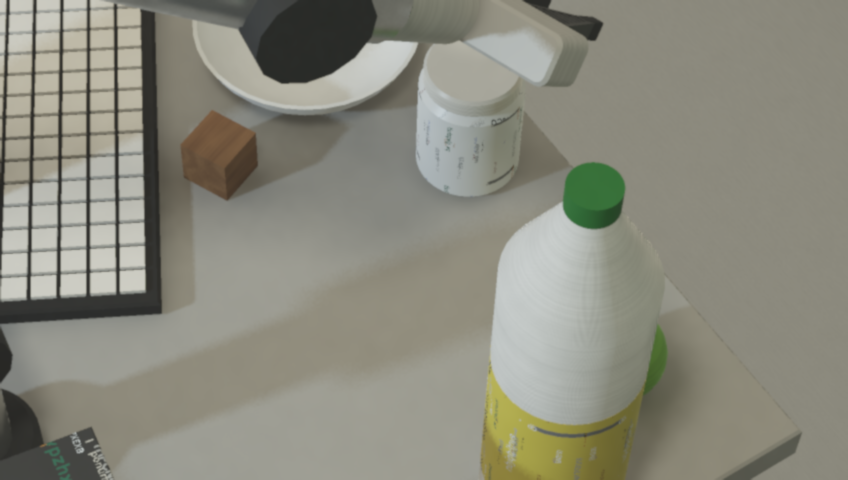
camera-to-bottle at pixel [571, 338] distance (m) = 1.1
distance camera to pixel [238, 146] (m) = 1.4
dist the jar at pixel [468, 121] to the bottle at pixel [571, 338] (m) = 0.3
